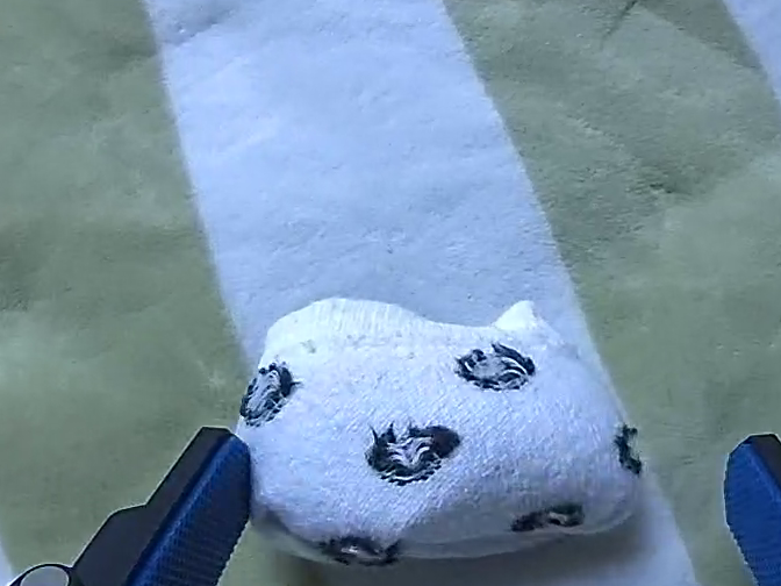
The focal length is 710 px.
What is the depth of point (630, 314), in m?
0.141
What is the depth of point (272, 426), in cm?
10.5
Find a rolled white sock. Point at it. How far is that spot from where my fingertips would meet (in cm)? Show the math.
Where the fingertips would meet: pixel (493, 494), depth ≈ 13.1 cm
Rolled white sock: pixel (439, 443), depth ≈ 10.3 cm
Forward = object depth - fingertip depth = 10.3 - 13.1 = -2.8 cm
Right of the fingertips ≈ -0.8 cm
Down from the fingertips ≈ -1.5 cm
Distance = √(forward² + right² + down²) = √((-2.8)² + (-0.8)² + (-1.5)²) = 3.3 cm
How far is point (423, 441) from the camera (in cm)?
10.2
